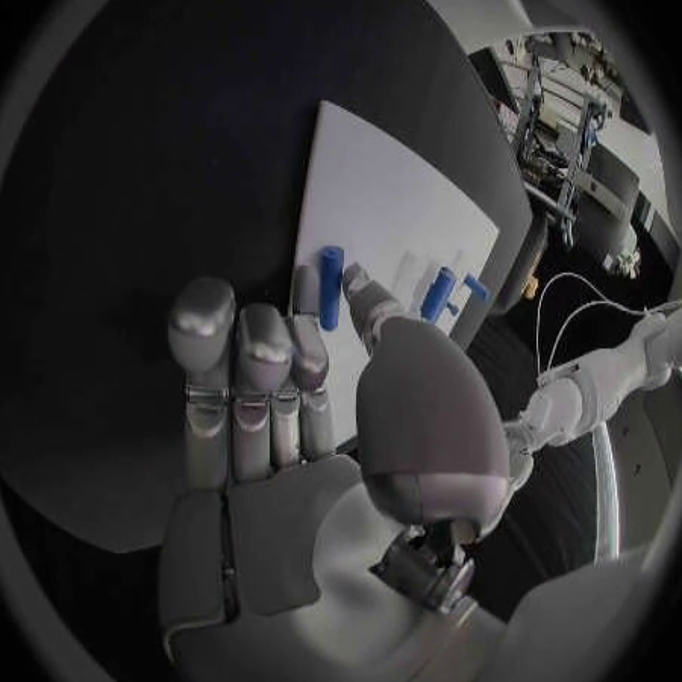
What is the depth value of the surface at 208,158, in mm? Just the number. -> 68
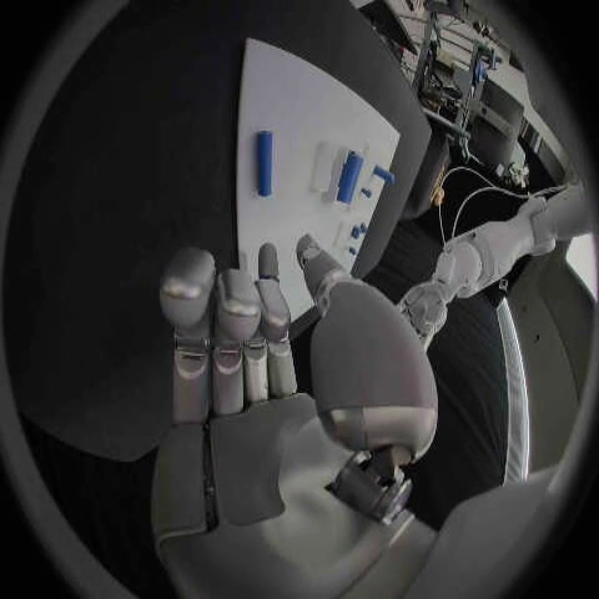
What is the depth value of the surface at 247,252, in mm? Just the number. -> 204
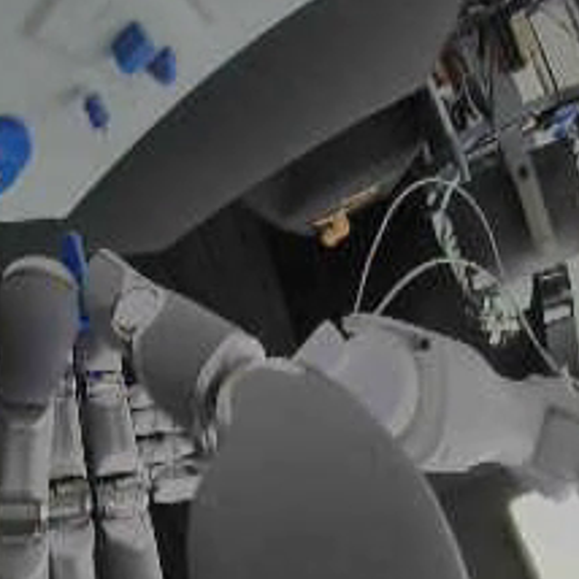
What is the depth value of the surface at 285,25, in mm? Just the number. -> 306
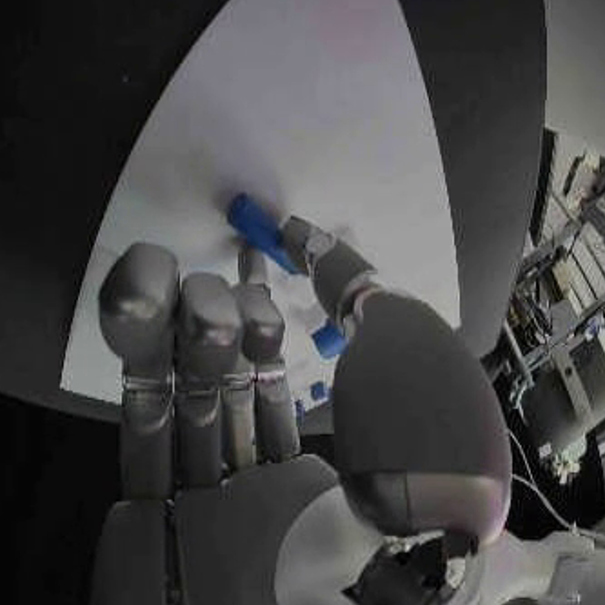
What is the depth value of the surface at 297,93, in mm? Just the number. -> 89
